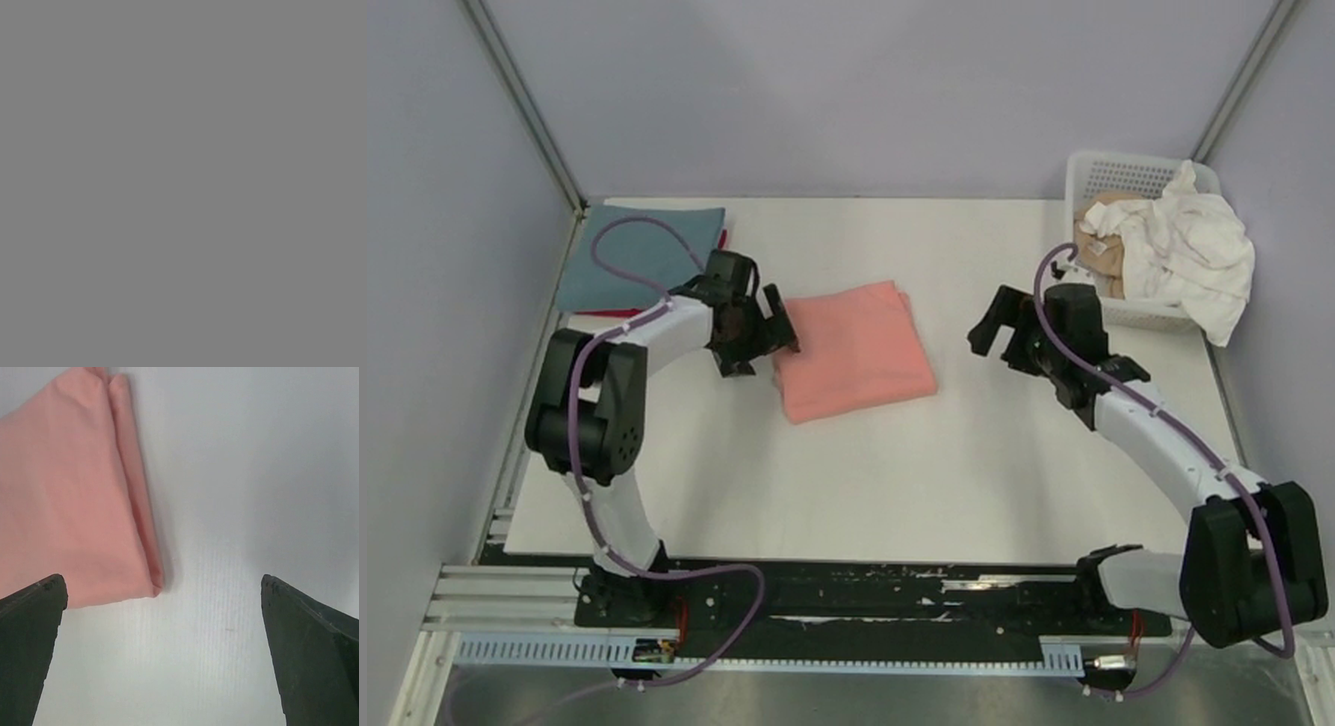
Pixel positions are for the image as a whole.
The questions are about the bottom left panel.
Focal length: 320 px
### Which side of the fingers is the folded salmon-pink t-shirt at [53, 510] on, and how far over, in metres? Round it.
left 0.11 m

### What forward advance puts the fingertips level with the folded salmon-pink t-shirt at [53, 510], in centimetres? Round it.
about 15 cm

